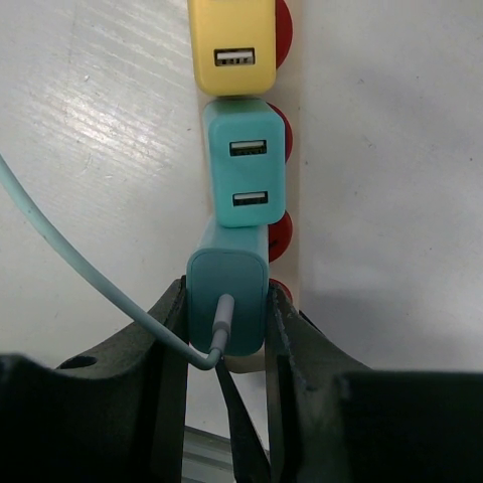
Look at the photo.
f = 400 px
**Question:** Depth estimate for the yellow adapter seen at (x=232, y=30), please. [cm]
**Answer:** approximately 12 cm

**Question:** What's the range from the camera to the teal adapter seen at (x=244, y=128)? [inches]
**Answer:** approximately 5 in

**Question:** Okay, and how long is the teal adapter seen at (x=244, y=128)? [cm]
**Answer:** approximately 4 cm

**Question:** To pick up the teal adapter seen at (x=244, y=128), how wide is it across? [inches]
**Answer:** approximately 1 in

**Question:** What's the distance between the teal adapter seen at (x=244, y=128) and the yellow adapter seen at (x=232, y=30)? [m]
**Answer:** approximately 0.03 m

